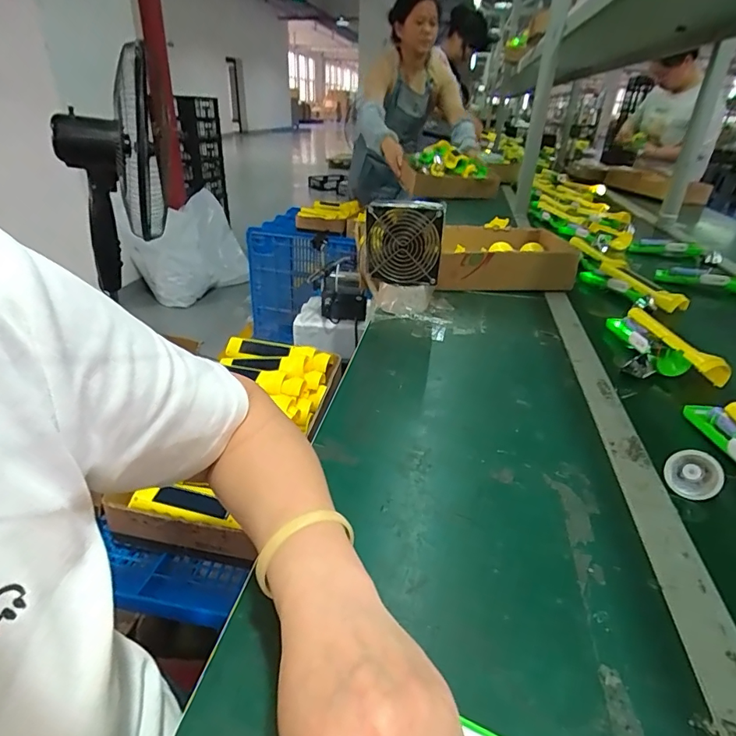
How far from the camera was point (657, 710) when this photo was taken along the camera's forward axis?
0.273m

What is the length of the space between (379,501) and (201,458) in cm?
16.5

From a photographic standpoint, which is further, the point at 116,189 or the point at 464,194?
the point at 464,194

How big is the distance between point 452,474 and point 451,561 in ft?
0.330

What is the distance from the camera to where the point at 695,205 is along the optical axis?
190.3 cm

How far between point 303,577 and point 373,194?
7.421ft

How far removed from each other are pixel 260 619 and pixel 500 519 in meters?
0.207

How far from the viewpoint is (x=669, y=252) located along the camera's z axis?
1173 millimetres

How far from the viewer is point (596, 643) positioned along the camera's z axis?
1.005 ft

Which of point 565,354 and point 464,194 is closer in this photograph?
point 565,354

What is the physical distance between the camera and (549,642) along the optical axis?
1.007 ft

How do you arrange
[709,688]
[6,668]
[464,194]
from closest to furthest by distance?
[6,668] < [709,688] < [464,194]

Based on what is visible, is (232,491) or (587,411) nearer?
(232,491)

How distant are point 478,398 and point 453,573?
249mm

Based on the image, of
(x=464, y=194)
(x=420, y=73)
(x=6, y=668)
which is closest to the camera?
(x=6, y=668)

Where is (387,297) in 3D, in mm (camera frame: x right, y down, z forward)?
(32, -115, 762)

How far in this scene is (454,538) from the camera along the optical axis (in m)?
0.380

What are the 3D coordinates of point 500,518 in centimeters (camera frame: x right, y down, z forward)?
(11.3, 12.8, 39.8)

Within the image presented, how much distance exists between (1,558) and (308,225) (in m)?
1.929

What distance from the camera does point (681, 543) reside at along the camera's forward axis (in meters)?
0.378

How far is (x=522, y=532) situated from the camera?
1.263 ft

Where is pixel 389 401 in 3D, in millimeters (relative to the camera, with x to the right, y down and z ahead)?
(25, 40, 550)

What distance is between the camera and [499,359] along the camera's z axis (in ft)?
2.138
